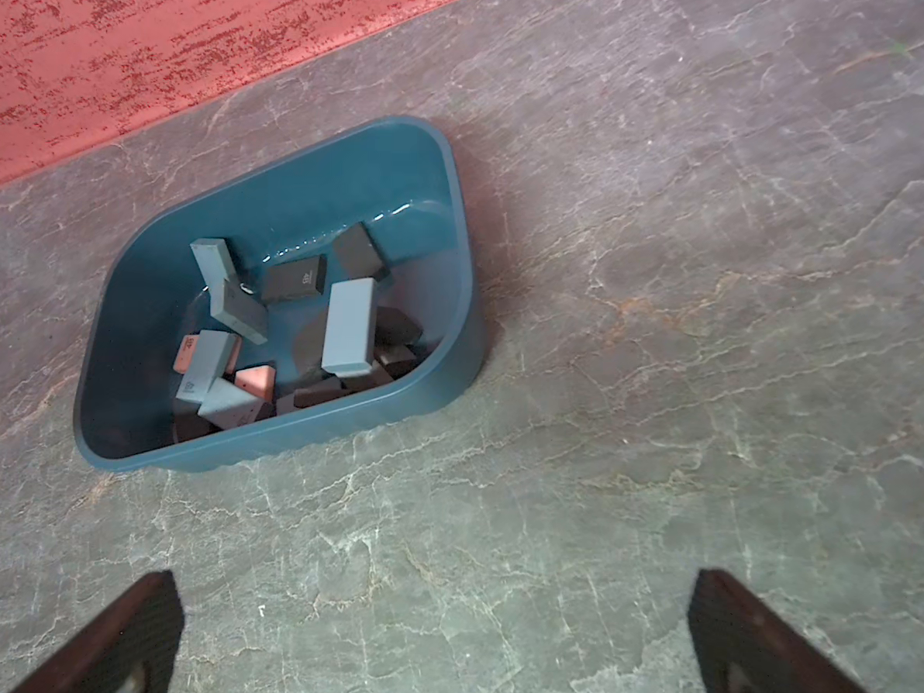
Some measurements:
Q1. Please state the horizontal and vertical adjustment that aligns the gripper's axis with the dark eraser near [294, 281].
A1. 97 mm to the left, 55 mm down.

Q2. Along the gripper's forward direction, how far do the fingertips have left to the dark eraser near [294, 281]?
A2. Approx. 264 mm.

